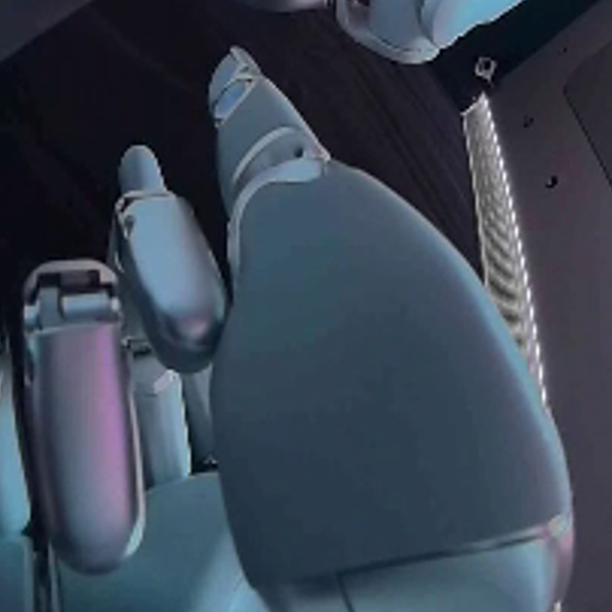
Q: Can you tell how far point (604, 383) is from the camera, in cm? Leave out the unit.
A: 127.7
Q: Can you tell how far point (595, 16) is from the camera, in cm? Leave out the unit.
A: 203.0
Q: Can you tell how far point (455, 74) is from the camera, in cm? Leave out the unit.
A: 263.9
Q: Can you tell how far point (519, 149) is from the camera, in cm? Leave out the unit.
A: 213.8
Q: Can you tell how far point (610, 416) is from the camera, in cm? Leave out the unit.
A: 121.2
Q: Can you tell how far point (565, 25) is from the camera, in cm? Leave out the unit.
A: 223.5
